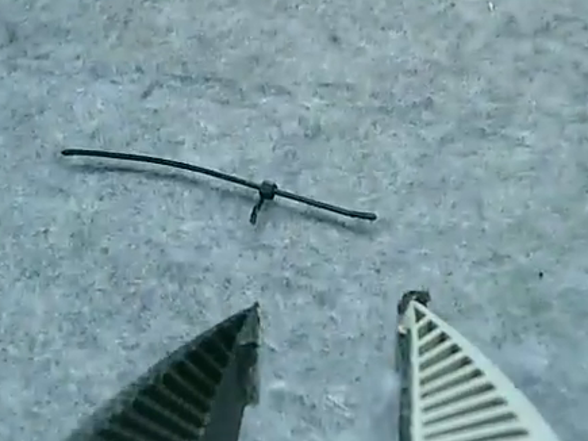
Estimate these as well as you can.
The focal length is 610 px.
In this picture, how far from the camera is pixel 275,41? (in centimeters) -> ~21.0 centimeters
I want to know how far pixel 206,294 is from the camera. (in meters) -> ~0.184 meters
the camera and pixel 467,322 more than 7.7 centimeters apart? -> yep
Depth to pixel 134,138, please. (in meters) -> ~0.208 meters
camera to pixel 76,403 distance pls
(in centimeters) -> ~18.0 centimeters
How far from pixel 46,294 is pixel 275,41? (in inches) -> ~4.5 inches
